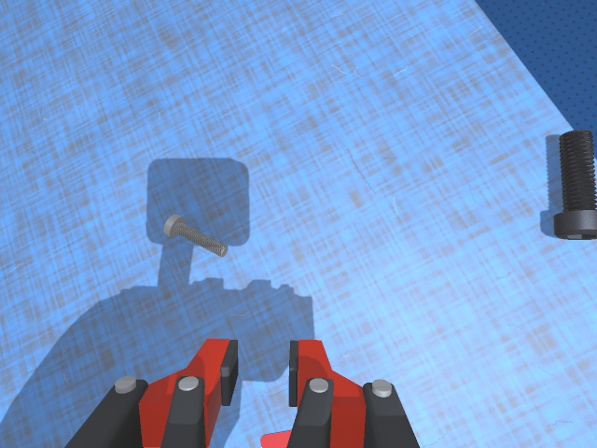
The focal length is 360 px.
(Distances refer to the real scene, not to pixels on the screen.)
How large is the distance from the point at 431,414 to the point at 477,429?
0.081ft

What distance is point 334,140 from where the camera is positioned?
0.245 m

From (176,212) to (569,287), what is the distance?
247 millimetres

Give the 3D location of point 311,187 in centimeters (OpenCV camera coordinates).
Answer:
(0.8, -2.5, 24.1)

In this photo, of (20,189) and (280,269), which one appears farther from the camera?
(20,189)

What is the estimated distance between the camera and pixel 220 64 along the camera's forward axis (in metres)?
0.270

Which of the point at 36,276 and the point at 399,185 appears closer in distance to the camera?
the point at 399,185

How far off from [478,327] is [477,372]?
2.5 cm

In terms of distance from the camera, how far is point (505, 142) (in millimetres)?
229

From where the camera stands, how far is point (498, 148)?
22.9cm

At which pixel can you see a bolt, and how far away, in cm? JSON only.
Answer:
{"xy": [192, 235], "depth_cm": 23.3}

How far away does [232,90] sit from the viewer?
265 mm

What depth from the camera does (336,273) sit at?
227mm

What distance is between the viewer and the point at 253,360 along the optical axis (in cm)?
22.3

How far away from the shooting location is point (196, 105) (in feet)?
0.873

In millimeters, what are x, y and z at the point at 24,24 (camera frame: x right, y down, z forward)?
(-231, -168, 306)

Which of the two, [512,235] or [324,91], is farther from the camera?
[324,91]

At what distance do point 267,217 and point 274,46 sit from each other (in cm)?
12.9
